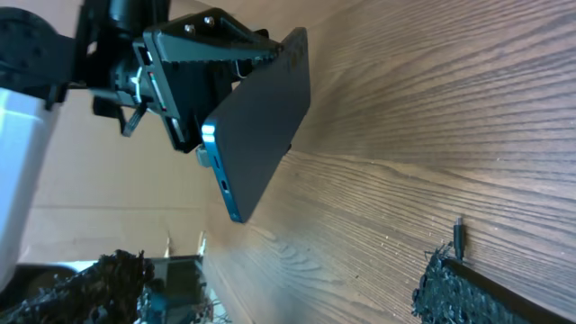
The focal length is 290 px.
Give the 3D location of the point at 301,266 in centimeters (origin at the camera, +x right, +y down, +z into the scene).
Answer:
(2.6, 16.7, 46.0)

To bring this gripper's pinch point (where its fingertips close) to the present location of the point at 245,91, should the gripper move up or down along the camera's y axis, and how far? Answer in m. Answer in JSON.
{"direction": "up", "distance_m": 0.076}

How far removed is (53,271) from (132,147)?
0.58 m

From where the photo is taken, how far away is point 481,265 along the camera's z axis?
241 millimetres

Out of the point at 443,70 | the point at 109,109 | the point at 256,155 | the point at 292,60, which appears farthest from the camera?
the point at 109,109

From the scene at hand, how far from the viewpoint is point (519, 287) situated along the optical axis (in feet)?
0.71

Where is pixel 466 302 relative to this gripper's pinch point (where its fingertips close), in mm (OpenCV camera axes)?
(47, 2, -20)

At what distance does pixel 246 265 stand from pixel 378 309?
369 millimetres

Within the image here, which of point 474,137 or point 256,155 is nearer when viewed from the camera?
point 256,155

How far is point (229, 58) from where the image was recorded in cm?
19.9

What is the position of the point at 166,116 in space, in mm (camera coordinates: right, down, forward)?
(-100, -37, 245)

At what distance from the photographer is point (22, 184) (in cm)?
25.6

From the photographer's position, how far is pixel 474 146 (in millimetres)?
253

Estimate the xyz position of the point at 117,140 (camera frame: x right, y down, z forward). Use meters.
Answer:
(-0.480, -0.057, 0.829)

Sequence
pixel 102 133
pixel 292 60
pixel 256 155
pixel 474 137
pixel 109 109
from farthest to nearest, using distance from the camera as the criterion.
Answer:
pixel 102 133 → pixel 109 109 → pixel 474 137 → pixel 292 60 → pixel 256 155

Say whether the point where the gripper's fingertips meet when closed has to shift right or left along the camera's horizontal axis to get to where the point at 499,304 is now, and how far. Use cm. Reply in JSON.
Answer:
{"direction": "right", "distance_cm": 4.7}

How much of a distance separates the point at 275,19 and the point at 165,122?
45.9cm

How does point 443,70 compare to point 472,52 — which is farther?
point 443,70

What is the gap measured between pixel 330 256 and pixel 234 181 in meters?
0.28

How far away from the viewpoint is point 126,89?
0.26m

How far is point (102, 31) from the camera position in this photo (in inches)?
10.44

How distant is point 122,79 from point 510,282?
361 millimetres

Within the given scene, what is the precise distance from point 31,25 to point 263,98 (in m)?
0.19

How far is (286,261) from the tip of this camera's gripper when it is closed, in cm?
42.5

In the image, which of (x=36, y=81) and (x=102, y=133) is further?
(x=102, y=133)

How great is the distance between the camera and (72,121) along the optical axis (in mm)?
785

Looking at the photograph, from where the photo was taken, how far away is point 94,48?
0.900 ft
